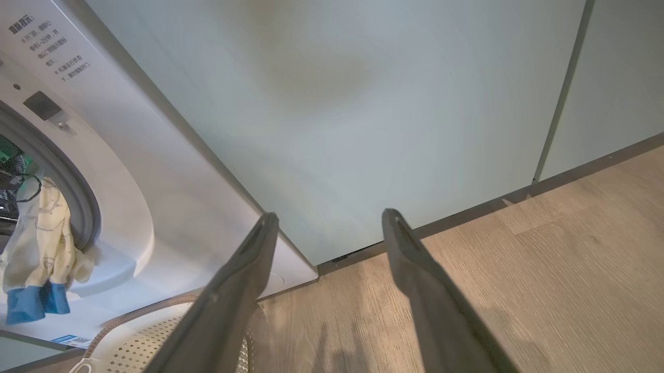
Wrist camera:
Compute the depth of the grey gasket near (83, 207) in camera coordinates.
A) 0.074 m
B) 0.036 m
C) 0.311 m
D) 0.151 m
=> C
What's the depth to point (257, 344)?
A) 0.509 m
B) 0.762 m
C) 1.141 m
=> A
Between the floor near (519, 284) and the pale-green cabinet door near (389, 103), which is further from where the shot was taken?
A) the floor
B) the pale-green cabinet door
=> A
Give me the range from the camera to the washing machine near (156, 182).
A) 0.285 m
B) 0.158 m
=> A
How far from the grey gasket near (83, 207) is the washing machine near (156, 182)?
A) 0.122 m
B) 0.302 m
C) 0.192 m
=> A
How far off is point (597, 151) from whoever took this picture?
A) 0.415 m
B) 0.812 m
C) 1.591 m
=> A
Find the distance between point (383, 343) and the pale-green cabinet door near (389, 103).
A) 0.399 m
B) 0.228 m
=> A
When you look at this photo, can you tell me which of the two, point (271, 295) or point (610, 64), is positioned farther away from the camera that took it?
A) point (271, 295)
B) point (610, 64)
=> A
